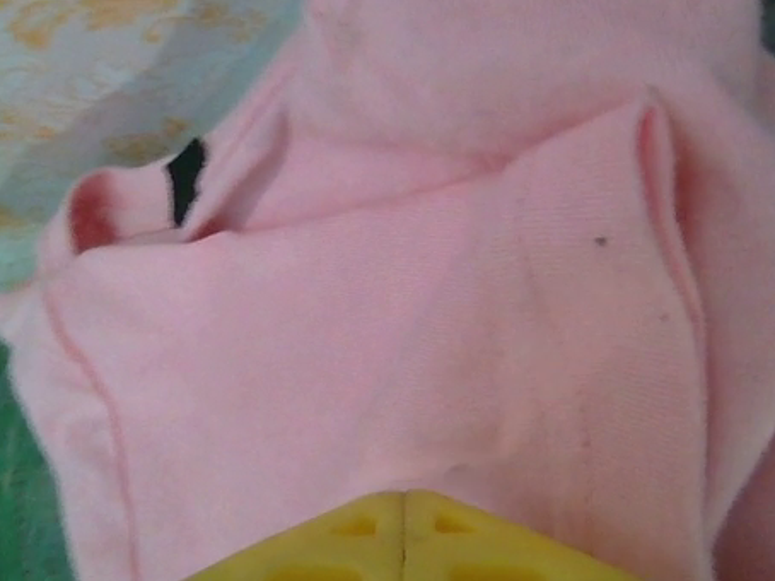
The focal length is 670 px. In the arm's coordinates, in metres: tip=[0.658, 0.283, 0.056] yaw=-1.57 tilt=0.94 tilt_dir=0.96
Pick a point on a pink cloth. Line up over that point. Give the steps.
Pink cloth: pixel (511, 252)
Going straight down, the gripper lands at: (471, 502)
Gap right in the image ≈ 0.008 m
Gap up in the image ≈ 0.038 m
Image right, in the arm's axes = (cos(yaw), sin(yaw)) = (cos(-1.57), sin(-1.57)) = (0.001, -1.000)
Image up, in the arm's axes = (-sin(yaw), cos(yaw)) = (1.000, 0.001)
Move = gap right × image right + gap up × image up = 0.008 × (0.001, -1.000) + 0.038 × (1.000, 0.001) = (0.038, -0.008) m
Goal = tip + move = (0.658, 0.283) + (0.038, -0.008) = (0.696, 0.275) m
Length of the move = √(0.038² + (-0.008)²) = 0.039 m
Lined up to begin with (within 0.02 m)? 0.039 ≥ 0.02, so no
